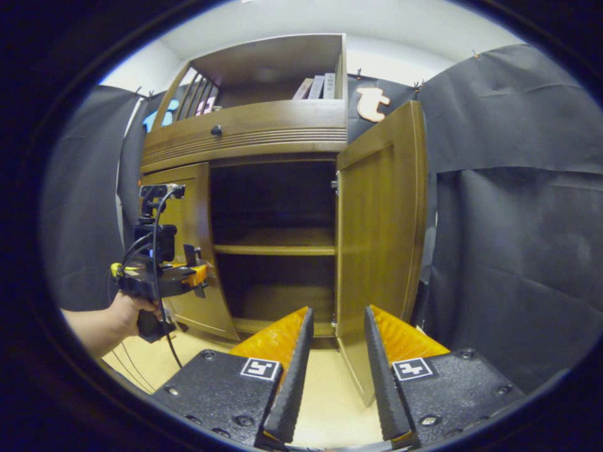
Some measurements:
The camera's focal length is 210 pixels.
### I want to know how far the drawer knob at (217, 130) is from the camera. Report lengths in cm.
It's about 35.6 cm away.

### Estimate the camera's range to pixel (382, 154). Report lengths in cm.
Estimated at 16.7 cm.

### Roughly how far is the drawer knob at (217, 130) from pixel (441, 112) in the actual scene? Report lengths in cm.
It comes to 98.2 cm.

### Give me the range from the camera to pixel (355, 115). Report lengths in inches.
34.1 in, roughly.

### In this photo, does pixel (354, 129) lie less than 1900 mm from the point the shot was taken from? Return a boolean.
True

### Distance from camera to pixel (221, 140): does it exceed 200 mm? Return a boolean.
True

